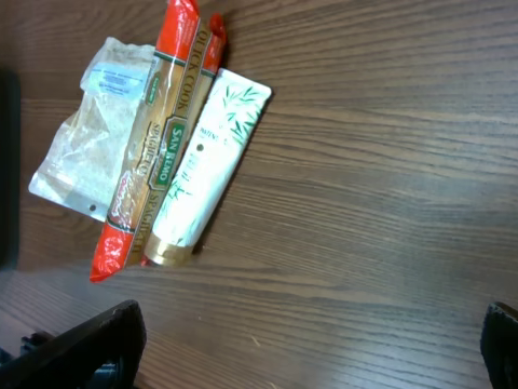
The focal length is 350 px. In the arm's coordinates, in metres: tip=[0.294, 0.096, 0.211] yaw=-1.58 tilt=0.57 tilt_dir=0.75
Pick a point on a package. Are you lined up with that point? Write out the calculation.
Package: pixel (78, 173)
Spot straight below the gripper: (418, 228)
Offset right in the image ≈ -0.399 m
Offset up in the image ≈ 0.050 m
Image right, in the arm's axes = (cos(yaw), sin(yaw)) = (cos(-1.58), sin(-1.58)) = (-0.009, -1.000)
Image up, in the arm's axes = (-sin(yaw), cos(yaw)) = (1.000, -0.009)
Move = offset right * image right + offset up * image up = -0.399 * (-0.009, -1.000) + 0.050 * (1.000, -0.009) = (0.054, 0.399) m
New position = tip + move = (0.294, 0.096) + (0.054, 0.399) = (0.348, 0.495) m
Distance to move = sqrt(0.054^2 + 0.399^2) = 0.403 m
Lined up (within 0.02 m)? 0.403 >= 0.02, so no
